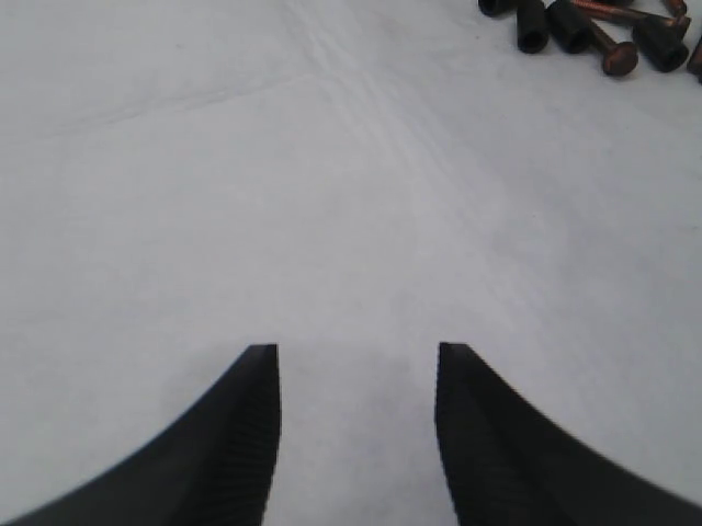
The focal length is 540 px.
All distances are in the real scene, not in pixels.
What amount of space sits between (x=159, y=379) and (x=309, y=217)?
95 millimetres

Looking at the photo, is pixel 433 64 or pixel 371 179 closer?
pixel 371 179

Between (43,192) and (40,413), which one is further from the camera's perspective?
(43,192)

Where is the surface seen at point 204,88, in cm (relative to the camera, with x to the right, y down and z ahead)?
(-8.3, -8.5, 30.5)

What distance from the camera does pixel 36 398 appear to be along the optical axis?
0.197 meters

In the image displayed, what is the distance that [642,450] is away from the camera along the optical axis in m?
0.194

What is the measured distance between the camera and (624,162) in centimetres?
28.2

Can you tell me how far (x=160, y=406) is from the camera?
197mm

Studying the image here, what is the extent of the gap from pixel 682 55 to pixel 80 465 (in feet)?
1.205

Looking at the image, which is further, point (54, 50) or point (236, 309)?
point (54, 50)

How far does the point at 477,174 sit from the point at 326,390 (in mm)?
135

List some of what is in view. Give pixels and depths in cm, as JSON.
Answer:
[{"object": "white cloth", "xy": [328, 197], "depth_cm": 26.0}]

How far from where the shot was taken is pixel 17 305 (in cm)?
21.9

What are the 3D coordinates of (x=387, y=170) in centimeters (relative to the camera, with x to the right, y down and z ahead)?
(1.8, -3.5, 27.2)

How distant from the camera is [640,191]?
0.270 meters

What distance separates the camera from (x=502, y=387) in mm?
95

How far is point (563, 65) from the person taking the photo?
331 millimetres

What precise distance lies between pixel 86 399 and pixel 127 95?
0.565 ft
